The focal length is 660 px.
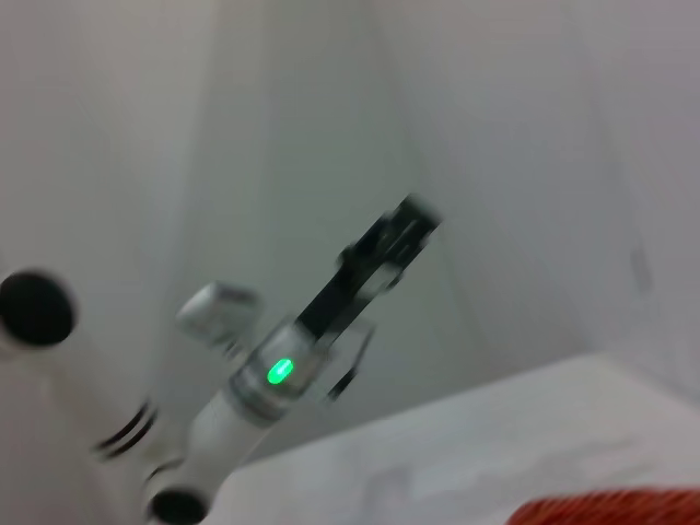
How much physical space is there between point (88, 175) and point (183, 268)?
178 millimetres

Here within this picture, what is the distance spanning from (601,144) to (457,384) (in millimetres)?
537

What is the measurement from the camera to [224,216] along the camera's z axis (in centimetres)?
95.0

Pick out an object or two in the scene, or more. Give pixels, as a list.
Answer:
- basket (613, 509)

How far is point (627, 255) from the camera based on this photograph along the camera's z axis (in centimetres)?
69.1

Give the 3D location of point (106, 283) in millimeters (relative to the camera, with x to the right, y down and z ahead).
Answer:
(-354, 28, 942)

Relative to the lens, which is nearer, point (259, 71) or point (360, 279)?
point (360, 279)

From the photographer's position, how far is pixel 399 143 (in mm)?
949

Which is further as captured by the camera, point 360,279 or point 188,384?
point 188,384

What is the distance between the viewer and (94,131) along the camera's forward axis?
0.894 metres

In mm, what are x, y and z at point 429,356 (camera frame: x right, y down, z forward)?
(116, 149, 1071)

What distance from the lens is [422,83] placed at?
95.1 centimetres

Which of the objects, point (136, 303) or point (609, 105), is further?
point (136, 303)

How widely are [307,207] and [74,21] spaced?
38.7 cm

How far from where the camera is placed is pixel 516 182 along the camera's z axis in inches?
34.63

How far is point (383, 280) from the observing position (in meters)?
0.534

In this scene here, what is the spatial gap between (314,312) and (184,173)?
469mm

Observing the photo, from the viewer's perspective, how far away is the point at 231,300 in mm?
572
